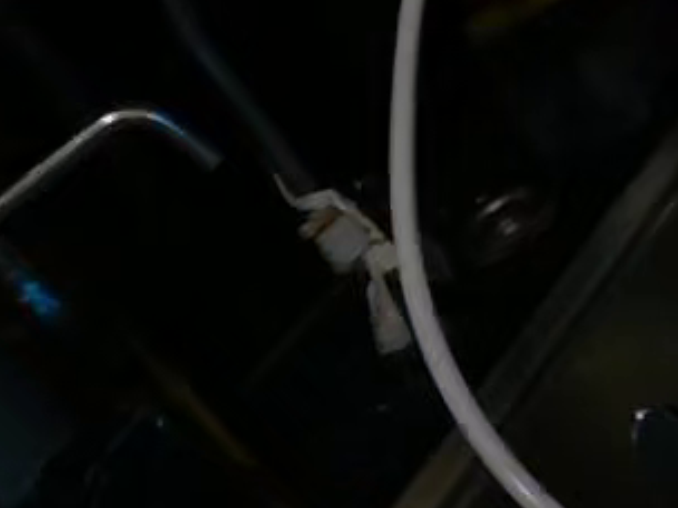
**Guess how far point (502, 377) is from the lens.**
18.2 inches

**How far is point (500, 32) beyond point (663, 337) as seen from the camera?**
3.5 inches

**Depth check: which is nearer the camera, point (514, 368) or point (580, 139)?**
Point (514, 368)

**Please verify whether the lens is less than 8 inches from point (574, 435). Write 1 for yes and 0 for no.**
0

**Give me the range from the camera to point (219, 88).**
18.4 inches

